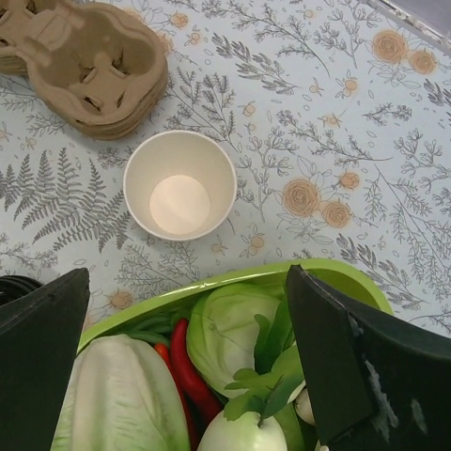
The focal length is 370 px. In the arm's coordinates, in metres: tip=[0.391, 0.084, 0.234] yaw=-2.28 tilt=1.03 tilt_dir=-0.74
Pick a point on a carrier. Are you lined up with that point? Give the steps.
Carrier: at (59, 52)
Spot straight below the gripper: (180, 284)
Offset right in the image ≈ -0.108 m
Offset up in the image ≈ 0.201 m
Image right, in the arm's axes = (cos(yaw), sin(yaw)) = (cos(-2.28), sin(-2.28)) = (-0.651, -0.759)
Image up, in the arm's axes = (-sin(yaw), cos(yaw)) = (0.759, -0.651)
Move = offset right · image right + offset up · image up = -0.108 · (-0.651, -0.759) + 0.201 · (0.759, -0.651) = (0.223, -0.049) m
New position = tip + move = (0.391, 0.084) + (0.223, -0.049) = (0.614, 0.035) m
Length of the move = √(0.223² + (-0.049)²) = 0.228 m
Lined up (within 0.02 m)? 0.228 ≥ 0.02, so no
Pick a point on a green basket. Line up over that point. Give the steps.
Green basket: at (172, 315)
Spot straight below the gripper: (180, 284)
Offset right in the image ≈ -0.007 m
Offset up in the image ≈ -0.027 m
Image right, in the arm's axes = (cos(yaw), sin(yaw)) = (cos(-2.28), sin(-2.28)) = (-0.651, -0.759)
Image up, in the arm's axes = (-sin(yaw), cos(yaw)) = (0.759, -0.651)
Move = offset right · image right + offset up · image up = -0.007 · (-0.651, -0.759) + (-0.027) · (0.759, -0.651) = (-0.016, 0.023) m
New position = tip + move = (0.391, 0.084) + (-0.016, 0.023) = (0.375, 0.107) m
Length of the move = √((-0.016)² + 0.023²) = 0.028 m
Lined up before the move (within 0.02 m)? 0.028 ≥ 0.02, so no
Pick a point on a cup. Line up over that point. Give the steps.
Cup: at (179, 185)
Spot straight below the gripper: (180, 284)
Offset right in the image ≈ 0.000 m
Offset up in the image ≈ 0.100 m
Image right, in the arm's axes = (cos(yaw), sin(yaw)) = (cos(-2.28), sin(-2.28)) = (-0.651, -0.759)
Image up, in the arm's axes = (-sin(yaw), cos(yaw)) = (0.759, -0.651)
Move = offset right · image right + offset up · image up = 0.000 · (-0.651, -0.759) + 0.100 · (0.759, -0.651) = (0.076, -0.065) m
New position = tip + move = (0.391, 0.084) + (0.076, -0.065) = (0.467, 0.019) m
Length of the move = √(0.076² + (-0.065)²) = 0.100 m
Lined up before the move (within 0.02 m)? 0.100 ≥ 0.02, so no
